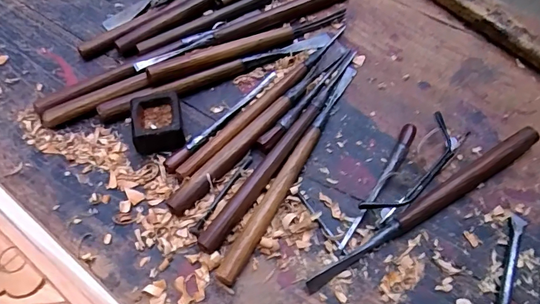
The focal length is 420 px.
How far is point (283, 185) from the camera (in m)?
0.37
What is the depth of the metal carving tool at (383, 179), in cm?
36.9
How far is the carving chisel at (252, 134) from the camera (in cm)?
39.9
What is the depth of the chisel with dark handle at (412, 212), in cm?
35.6
